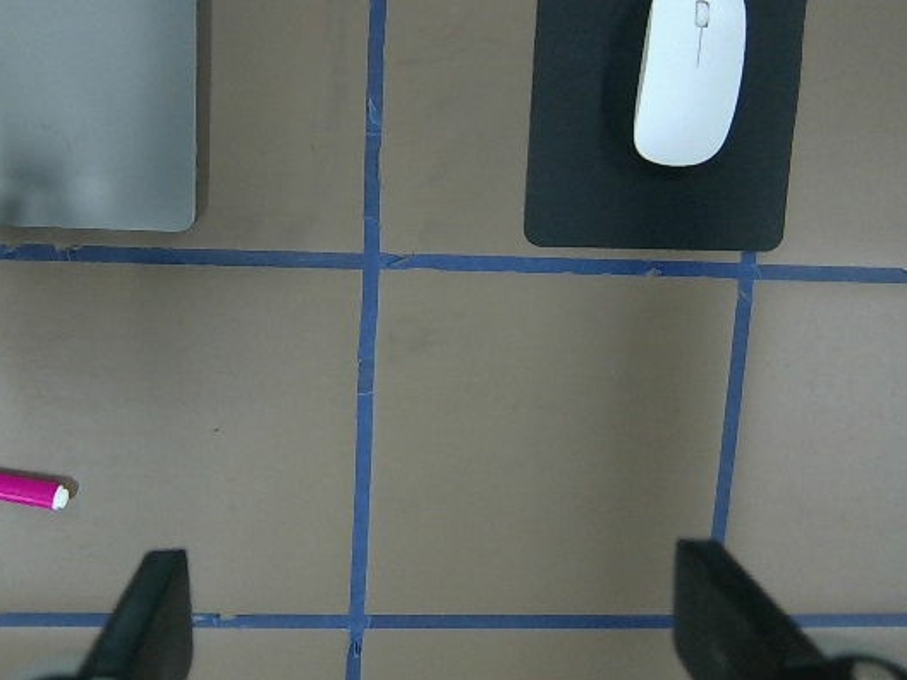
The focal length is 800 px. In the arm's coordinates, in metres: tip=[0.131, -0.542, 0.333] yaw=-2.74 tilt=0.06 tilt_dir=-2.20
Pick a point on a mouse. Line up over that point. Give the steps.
Mouse: at (694, 47)
Going straight down, the gripper lands at: (362, 325)
Gap right in the picture ≈ 0.191 m
Gap up in the picture ≈ 0.157 m
Picture right, in the arm's axes = (cos(yaw), sin(yaw)) = (cos(-2.74), sin(-2.74)) = (-0.920, -0.391)
Picture up, in the arm's axes = (-sin(yaw), cos(yaw)) = (0.391, -0.920)
Move = gap right * picture right + gap up * picture up = 0.191 * (-0.920, -0.391) + 0.157 * (0.391, -0.920) = (-0.114, -0.219) m
New position = tip + move = (0.131, -0.542) + (-0.114, -0.219) = (0.017, -0.761) m
Length of the move = sqrt((-0.114)^2 + (-0.219)^2) = 0.247 m
Lined up before moving (within 0.02 m)? 0.247 >= 0.02, so no
